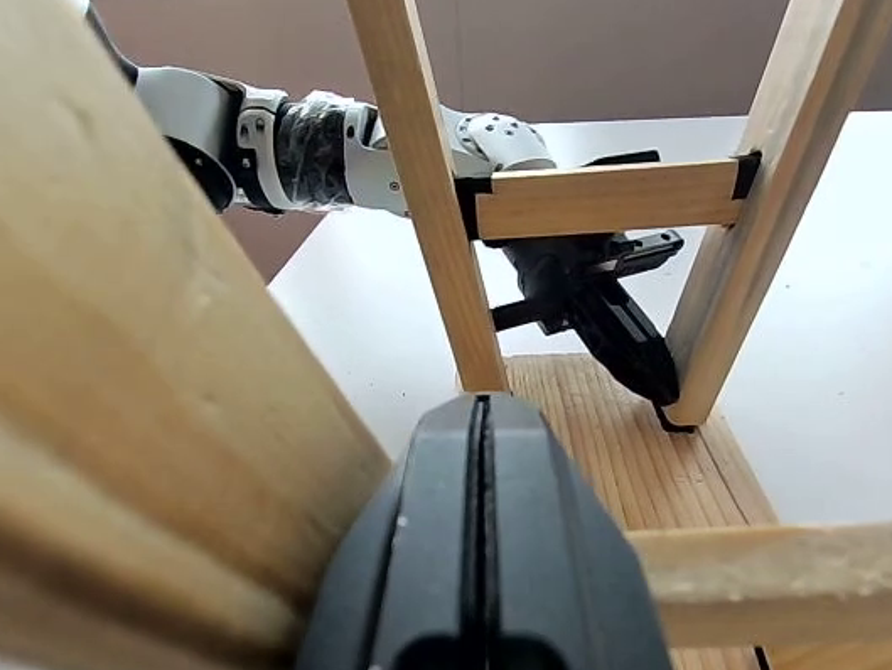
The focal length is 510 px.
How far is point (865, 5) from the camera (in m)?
0.155
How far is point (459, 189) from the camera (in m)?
0.205
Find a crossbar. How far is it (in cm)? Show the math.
Location: (606, 199)
Endpoints: (475, 209), (738, 189)
Apparent span = sqrt((738 - 475)^2 + (209 - 189)^2) = 264 px
Real span: about 10.4 cm
Depth = focal length * real span / apparent span = 510 * 10.4 / 264 = 20.1 cm
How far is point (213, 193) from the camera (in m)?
0.312
